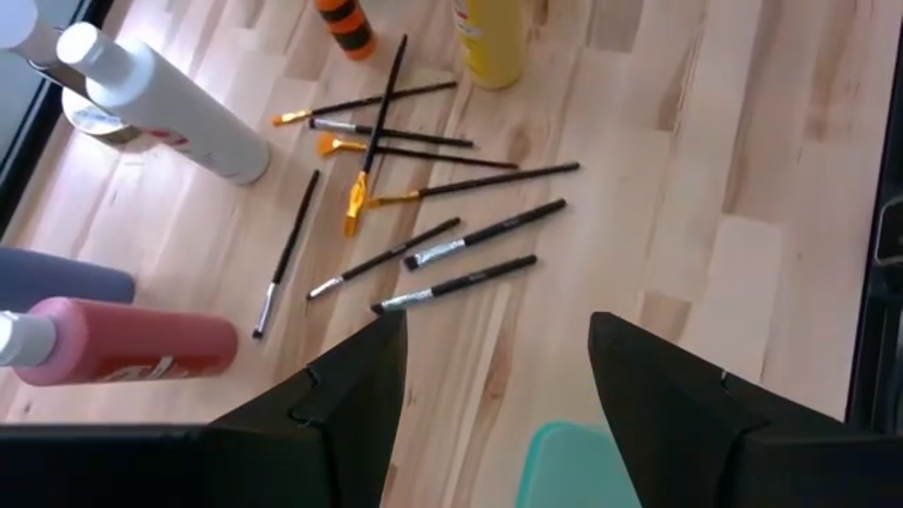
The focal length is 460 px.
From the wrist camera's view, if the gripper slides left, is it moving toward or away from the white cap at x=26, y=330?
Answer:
toward
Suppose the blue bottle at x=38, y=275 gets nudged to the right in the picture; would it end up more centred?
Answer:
yes
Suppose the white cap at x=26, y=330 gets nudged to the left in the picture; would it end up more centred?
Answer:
no
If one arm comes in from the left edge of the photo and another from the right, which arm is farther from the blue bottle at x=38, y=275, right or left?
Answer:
right
